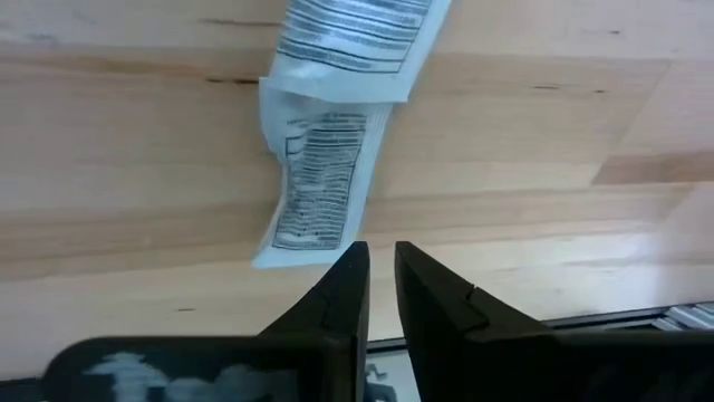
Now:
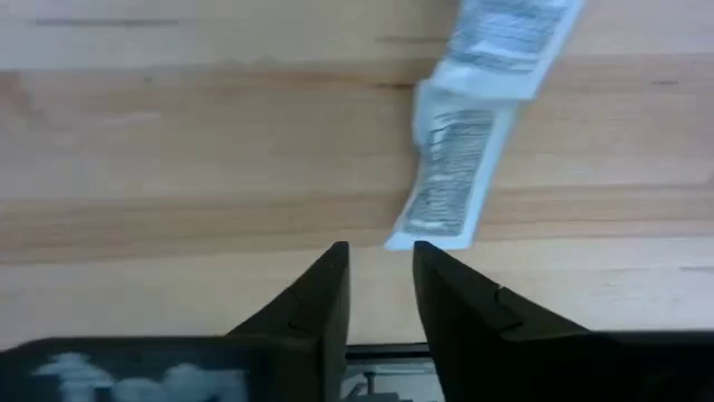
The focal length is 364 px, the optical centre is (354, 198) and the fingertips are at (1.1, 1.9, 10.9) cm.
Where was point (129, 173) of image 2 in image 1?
out of view
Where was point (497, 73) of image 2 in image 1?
[354, 73]
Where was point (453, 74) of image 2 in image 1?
[299, 72]
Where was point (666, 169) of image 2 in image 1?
[551, 174]
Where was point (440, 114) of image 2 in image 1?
[293, 119]
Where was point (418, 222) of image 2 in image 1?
[289, 236]
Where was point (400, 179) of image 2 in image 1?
[260, 190]
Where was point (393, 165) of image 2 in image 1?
[248, 175]
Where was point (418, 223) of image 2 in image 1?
[290, 237]
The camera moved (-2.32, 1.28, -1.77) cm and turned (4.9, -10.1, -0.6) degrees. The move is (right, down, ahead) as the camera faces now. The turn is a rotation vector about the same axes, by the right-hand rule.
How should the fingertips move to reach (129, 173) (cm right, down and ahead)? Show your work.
In image 1: out of view, so can't triangulate
Depth ~ 11.9 cm
Right of the camera = (x - centre x) * depth / focal length = (129 - 354) * 11.9 / 364 = -7.4 cm
Down from the camera = (y - centre y) * depth / focal length = (173 - 198) * 11.9 / 364 = -0.8 cm
From the fingertips = (right, down, depth) - fingertips = (-7.4, -0.8, 11.9) - (1.1, 1.9, 10.9) = (-8.5, -2.7, 1.0) cm
Between the fingers? no
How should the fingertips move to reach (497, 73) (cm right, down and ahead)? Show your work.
In image 1: (354, 73)
Lens distortion: small
Corrected for the turn = (354, 73) rotated by (-4.9, 10.1, 0.6) degrees = (419, 106)
Disparity in x = 419 - 497 = -78 px
Pixels from centre = 419 - 354 = 65 px
Depth = (focal length * move right - pixels from centre * move ahead) / disparity = (364 * (-2.32) - 65 * (-1.77)) / (-78) = (-844.48 - (-115.05)) / (-78) = -729.43 / (-78) = 9.4 cm
Right of the camera = (x - centre x) * depth / focal length = (497 - 354) * 9.4 / 364 = 3.7 cm
Down from the camera = (y - centre y) * depth / focal length = (73 - 198) * 9.4 / 364 = -3.2 cm
From the fingertips = (right, down, depth) - fingertips = (3.7, -3.2, 9.4) - (1.1, 1.9, 10.9) = (2.6, -5.1, -1.5) cm
Between the fingers? no
